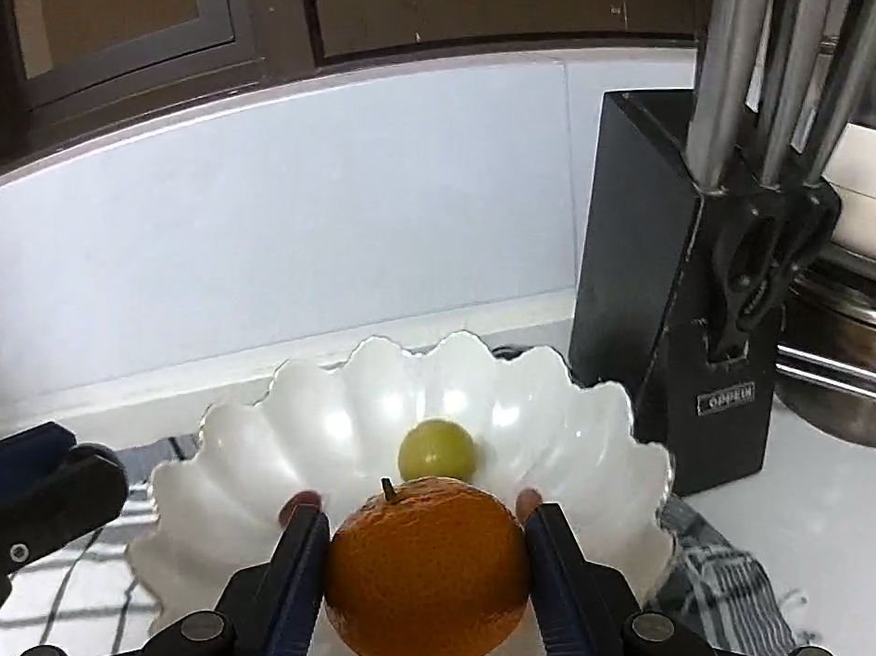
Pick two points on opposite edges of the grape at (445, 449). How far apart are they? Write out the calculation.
True span ~ 4.7 cm
Edges: (399, 449), (479, 450)
Span in pixels = sqrt((479 - 399)**2 + (450 - 449)**2) = 80 px
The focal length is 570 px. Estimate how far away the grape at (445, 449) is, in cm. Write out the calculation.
Distance = focal length * true span / span in pixels = 570 * 4.7 / 80 = 33.5 cm
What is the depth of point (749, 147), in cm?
21.2
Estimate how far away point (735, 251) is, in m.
0.219
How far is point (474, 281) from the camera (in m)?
0.446
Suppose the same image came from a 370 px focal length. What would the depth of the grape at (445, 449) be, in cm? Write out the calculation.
Distance = focal length * true span / span in pixels = 370 * 4.7 / 80 = 21.7 cm
